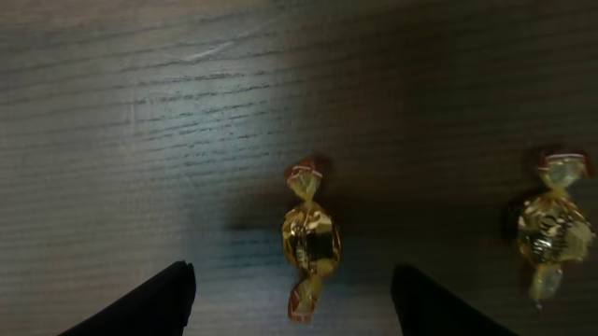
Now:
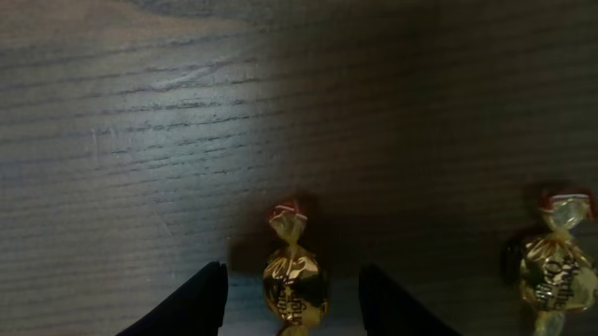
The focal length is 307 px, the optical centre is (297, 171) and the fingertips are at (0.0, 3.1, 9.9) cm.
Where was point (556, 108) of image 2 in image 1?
[555, 75]
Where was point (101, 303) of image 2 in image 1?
[136, 258]
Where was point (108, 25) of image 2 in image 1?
[145, 4]
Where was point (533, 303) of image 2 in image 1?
[529, 256]
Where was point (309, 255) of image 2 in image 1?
[323, 210]
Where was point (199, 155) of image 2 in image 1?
[224, 122]
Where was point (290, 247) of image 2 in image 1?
[306, 203]
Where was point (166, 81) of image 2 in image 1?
[195, 55]
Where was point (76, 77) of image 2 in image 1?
[118, 52]
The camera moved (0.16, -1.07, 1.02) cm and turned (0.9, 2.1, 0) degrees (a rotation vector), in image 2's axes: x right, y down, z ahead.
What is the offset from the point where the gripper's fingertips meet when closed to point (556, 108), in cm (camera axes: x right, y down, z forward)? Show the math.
Same point in image 1: (555, 75)
Lens distortion: small
Without the rotation = (555, 75) rotated by (-0.9, -2.1, 0) degrees = (535, 83)
Disparity in y = 83 − 108 = -25 px
Pixels from centre = 83 − 171 = -88 px
Depth = (focal length × move down − pixels from centre × move ahead) ÷ disparity = (307 × (-1.07) − (-88) × 1.02) ÷ (-25) = (-328.49 − (-89.76)) ÷ (-25) = -238.73 ÷ (-25) = 9.5 cm
Right of the camera = (x − centre x) × depth ÷ focal length = (556 − 297) × 9.5 ÷ 307 = 8.0 cm
Down from the camera = (y − centre y) × depth ÷ focal length = (108 − 171) × 9.5 ÷ 307 = -1.9 cm
From the fingertips = (right, down, depth) − fingertips = (8.0, -1.9, 9.5) − (0.0, 3.1, 9.9) = (8.0, -5.0, -0.4) cm
Is that point where the fingertips would close? no
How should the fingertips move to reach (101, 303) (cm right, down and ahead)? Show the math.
Same point in image 1: (136, 258)
Lens distortion: small
Without the rotation = (136, 258) rotated by (-0.9, -2.1, 0) degrees = (121, 265)
Disparity in y = 265 − 303 = -38 px
Pixels from centre = 265 − 171 = 94 px
Depth = (focal length × move down − pixels from centre × move ahead) ÷ disparity = (307 × (-1.07) − 94 × 1.02) ÷ (-38) = (-328.49 − 95.88) ÷ (-38) = -424.37 ÷ (-38) = 11.2 cm
Right of the camera = (x − centre x) × depth ÷ focal length = (101 − 297) × 11.2 ÷ 307 = -7.2 cm
Down from the camera = (y − centre y) × depth ÷ focal length = (303 − 171) × 11.2 ÷ 307 = 4.8 cm
From the fingertips = (right, down, depth) − fingertips = (-7.2, 4.8, 11.2) − (0.0, 3.1, 9.9) = (-7.2, 1.7, 1.3) cm
Is that point where the fingertips would close? no
